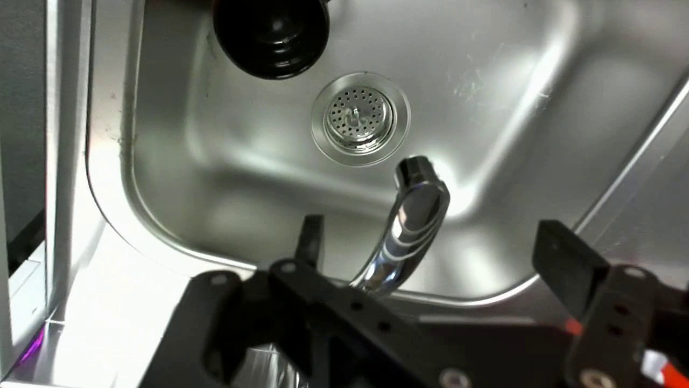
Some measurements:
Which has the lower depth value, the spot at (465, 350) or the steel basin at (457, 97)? the spot at (465, 350)
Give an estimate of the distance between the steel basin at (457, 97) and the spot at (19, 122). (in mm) 1095 mm
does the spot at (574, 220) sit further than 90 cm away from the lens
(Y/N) N
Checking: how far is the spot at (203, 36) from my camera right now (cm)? 39.0 cm
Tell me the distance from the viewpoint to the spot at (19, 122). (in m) 1.000 m
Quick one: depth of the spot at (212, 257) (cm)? 35.2 cm
